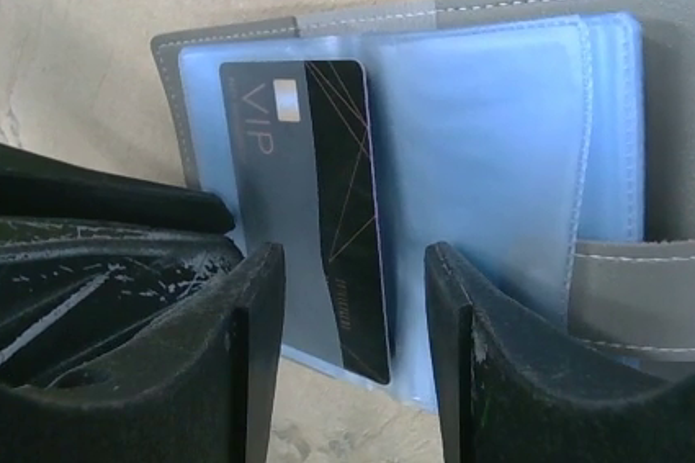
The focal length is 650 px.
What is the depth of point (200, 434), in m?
0.070
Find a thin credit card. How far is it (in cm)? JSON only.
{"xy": [300, 113], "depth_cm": 16.1}
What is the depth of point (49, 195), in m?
0.171
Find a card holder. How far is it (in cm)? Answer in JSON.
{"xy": [669, 301], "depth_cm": 10.5}
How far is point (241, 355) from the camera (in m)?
0.094
